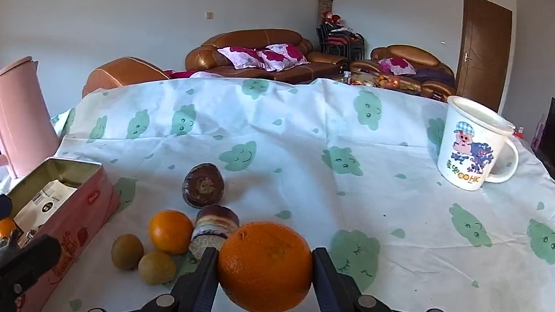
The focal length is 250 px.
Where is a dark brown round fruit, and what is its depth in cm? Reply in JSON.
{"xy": [204, 184], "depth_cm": 21.6}
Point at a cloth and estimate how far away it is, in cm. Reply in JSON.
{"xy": [339, 163], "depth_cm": 27.3}
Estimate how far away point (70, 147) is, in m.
0.34
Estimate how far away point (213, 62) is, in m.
2.21
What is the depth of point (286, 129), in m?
0.34
